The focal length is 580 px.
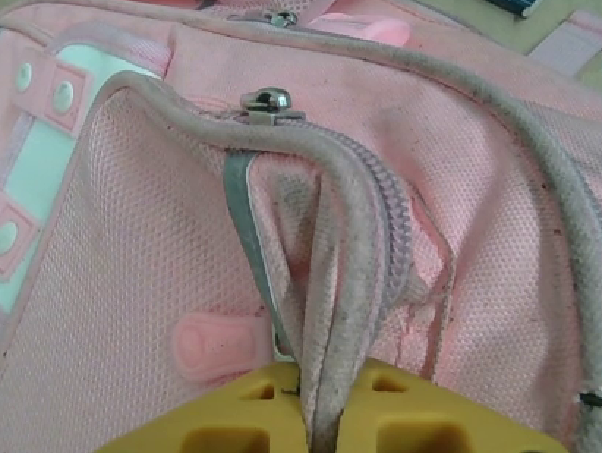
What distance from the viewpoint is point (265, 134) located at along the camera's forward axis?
109 mm

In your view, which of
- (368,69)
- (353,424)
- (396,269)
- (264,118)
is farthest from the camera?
(368,69)

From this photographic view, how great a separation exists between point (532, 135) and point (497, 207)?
1.7 cm

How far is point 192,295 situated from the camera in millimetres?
139

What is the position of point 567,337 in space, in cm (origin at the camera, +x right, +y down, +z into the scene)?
(4.6, 1.9, 9.9)

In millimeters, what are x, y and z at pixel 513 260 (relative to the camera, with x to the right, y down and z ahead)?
(40, 6, 109)

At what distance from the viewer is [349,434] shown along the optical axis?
0.227 feet

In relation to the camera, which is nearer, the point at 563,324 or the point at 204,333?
the point at 563,324

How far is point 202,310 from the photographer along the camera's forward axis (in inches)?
5.42

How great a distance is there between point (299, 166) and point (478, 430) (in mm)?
54

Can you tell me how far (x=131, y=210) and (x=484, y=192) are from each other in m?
0.087

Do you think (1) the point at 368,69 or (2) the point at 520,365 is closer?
(2) the point at 520,365

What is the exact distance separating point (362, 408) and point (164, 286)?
80 millimetres

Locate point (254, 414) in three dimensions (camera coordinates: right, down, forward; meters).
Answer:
(-0.006, 0.024, 0.075)

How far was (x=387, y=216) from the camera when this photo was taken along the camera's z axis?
0.303 feet

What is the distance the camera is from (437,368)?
0.111m

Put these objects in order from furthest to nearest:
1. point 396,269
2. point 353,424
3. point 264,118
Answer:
point 264,118, point 396,269, point 353,424

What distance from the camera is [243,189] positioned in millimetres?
111

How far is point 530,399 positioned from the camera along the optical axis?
10.2cm

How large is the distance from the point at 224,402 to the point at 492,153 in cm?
7.6

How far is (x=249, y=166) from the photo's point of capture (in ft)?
0.366

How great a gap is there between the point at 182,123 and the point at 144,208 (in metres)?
0.027

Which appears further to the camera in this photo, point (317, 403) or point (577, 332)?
point (577, 332)
